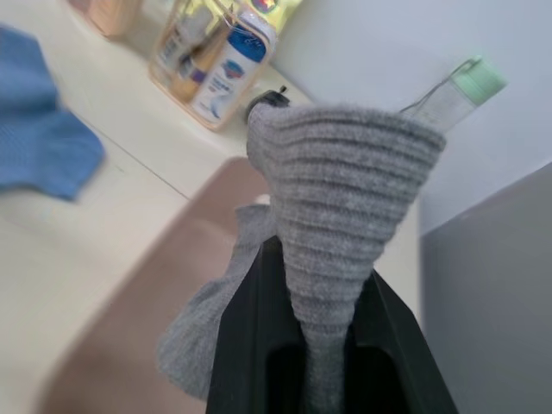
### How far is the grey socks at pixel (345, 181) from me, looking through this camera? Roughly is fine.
That's 56mm.

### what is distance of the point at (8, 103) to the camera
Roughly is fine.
Looks like 272mm.

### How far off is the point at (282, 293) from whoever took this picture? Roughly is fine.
Around 63mm.

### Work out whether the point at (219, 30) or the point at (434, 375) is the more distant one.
That's the point at (219, 30).

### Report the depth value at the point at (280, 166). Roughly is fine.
Around 67mm.

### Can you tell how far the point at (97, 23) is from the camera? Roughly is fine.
That's 408mm.

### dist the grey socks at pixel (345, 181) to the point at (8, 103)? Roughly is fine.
About 326mm.

